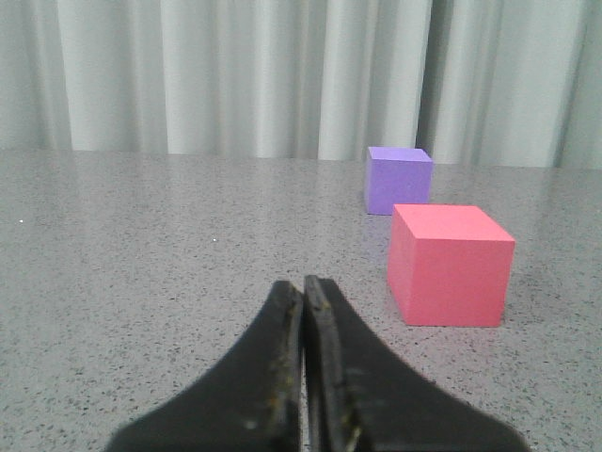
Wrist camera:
Prompt: Suppose a radar at the camera lens pinged once. Would the echo off the purple cube at pixel (398, 171) arrive before the echo off the red cube at pixel (450, 253)?
Response: no

Prompt: After a horizontal flip (left swapped with right), which half of the image would the purple cube at pixel (398, 171) be in, right or left?
Response: left

